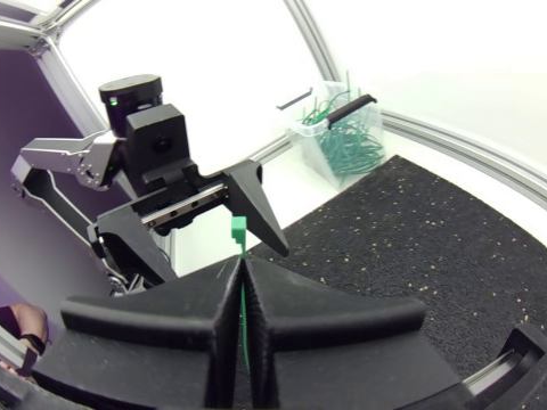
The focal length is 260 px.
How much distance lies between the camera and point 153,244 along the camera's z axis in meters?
0.15

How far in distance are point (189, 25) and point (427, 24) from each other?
2.071 feet

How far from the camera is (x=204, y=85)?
701 mm

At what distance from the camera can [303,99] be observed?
677 millimetres

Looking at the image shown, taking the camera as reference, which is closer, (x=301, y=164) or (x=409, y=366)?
(x=409, y=366)

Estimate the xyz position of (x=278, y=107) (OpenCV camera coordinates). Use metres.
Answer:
(0.018, -0.264, 0.670)

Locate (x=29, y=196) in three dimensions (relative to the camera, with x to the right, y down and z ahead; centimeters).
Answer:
(-42.2, -0.8, 30.0)

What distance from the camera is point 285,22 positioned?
0.67 meters

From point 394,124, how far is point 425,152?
0.438 ft

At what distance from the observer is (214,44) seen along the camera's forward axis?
2.131ft

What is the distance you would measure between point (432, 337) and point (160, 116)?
0.37 meters

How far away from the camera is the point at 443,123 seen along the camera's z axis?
48.2 cm

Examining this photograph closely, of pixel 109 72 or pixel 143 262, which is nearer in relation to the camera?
pixel 143 262

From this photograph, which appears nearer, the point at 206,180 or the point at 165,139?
the point at 165,139

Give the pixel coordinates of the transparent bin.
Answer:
[341, 130]

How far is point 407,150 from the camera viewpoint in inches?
21.62

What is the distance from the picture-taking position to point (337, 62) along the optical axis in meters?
0.73

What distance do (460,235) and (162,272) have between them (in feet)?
1.31
